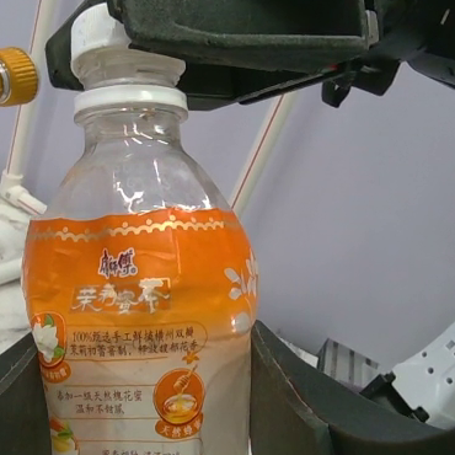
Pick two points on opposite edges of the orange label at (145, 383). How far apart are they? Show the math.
Actual span: about 4.9 cm
Endpoints: (46, 385), (248, 382)
Apparent span = sqrt((248 - 46)^2 + (385 - 382)^2) = 202 px
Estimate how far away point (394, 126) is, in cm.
66.1
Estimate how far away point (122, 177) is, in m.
0.112
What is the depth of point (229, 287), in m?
0.111
